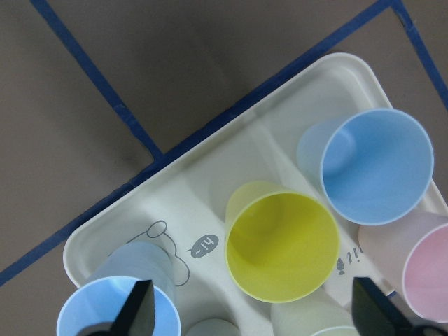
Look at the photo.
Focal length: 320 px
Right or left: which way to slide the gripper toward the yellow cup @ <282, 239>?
Right
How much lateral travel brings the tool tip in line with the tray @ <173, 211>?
2.3 inches left
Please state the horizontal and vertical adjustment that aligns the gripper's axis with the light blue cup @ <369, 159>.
4.0 inches right, 2.1 inches up
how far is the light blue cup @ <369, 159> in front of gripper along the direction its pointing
4.2 inches
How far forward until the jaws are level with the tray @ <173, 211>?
4.7 inches
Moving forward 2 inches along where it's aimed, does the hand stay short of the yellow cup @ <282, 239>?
Yes
